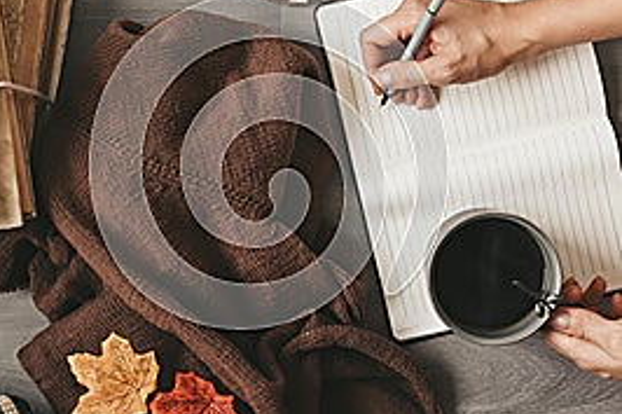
teleop here, will the dark ceramic mug @ x=494, y=277 fit between the pads at 0.2m open? (Y/N)

Y.

Can you tell how far the brown knitted blanket is from the camera (metres)? Just the number.

1.35

